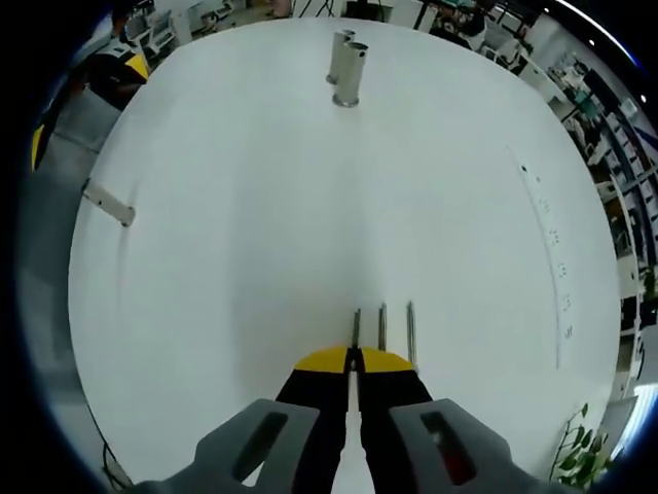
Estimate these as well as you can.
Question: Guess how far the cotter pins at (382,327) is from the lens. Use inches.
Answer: 5.0 in

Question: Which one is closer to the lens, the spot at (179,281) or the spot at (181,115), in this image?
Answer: The spot at (179,281)

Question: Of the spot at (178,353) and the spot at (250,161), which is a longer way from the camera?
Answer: The spot at (250,161)

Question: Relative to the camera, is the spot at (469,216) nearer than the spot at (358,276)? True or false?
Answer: False

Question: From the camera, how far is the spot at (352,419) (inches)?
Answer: 4.3 in

